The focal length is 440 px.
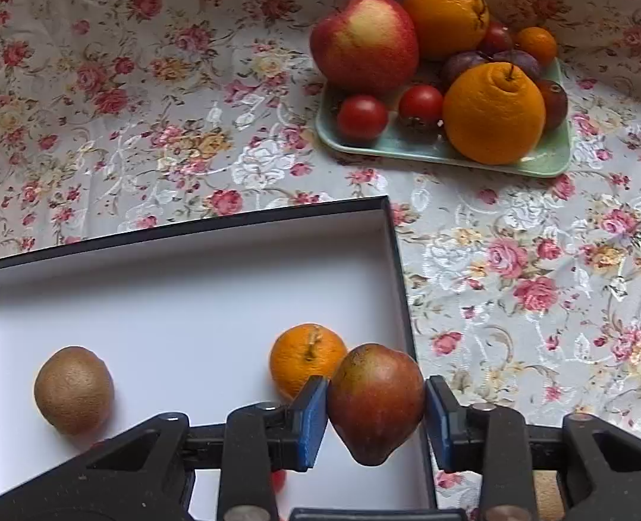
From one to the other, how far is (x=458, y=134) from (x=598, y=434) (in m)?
0.224

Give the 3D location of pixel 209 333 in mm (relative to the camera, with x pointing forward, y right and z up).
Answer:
(261, -68, -43)

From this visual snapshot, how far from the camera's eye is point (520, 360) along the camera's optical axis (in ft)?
0.783

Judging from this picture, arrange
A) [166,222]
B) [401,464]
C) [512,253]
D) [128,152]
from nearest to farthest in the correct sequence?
[401,464] → [512,253] → [166,222] → [128,152]

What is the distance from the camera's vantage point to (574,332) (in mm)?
240

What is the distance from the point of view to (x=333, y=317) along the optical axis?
25.7 centimetres

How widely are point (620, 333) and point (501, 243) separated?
3.95 inches

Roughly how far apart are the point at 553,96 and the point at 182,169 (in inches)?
10.64

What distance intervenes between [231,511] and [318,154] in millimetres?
272

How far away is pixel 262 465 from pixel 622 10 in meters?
0.384

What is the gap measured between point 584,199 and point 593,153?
0.046m

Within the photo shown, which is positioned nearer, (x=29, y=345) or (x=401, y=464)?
(x=401, y=464)

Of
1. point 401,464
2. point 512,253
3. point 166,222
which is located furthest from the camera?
point 166,222

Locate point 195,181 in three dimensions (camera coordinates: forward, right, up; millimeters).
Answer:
(309, -91, 57)

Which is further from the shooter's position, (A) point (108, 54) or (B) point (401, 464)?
(A) point (108, 54)

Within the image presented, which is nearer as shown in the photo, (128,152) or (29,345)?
(29,345)

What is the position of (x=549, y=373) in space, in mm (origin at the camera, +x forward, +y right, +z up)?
(233, 135, -67)

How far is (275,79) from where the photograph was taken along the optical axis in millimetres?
337

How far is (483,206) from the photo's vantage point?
279 mm

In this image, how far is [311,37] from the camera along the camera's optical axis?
0.283m

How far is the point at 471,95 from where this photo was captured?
0.246m

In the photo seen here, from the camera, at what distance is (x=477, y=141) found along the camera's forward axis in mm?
259

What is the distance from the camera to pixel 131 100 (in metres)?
0.342
